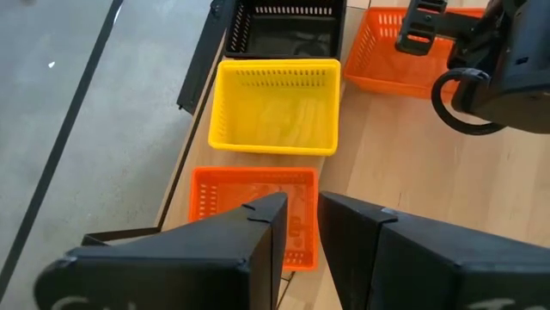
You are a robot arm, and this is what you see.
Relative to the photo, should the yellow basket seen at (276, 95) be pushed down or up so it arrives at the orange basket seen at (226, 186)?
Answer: down
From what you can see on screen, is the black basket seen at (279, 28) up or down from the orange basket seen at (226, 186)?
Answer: up
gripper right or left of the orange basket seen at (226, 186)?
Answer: right
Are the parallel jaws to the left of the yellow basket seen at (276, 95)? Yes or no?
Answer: no
